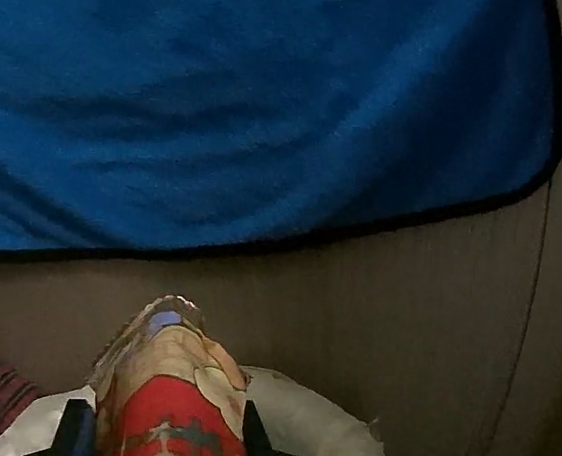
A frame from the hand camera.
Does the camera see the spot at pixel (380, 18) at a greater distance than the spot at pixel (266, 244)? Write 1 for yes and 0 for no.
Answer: 0
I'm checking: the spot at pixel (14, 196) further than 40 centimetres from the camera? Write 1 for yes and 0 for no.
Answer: 0
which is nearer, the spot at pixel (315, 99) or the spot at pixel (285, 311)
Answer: the spot at pixel (315, 99)
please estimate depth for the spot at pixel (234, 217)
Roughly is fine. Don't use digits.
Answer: twenty-four centimetres
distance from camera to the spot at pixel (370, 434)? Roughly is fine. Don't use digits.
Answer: twenty-two centimetres
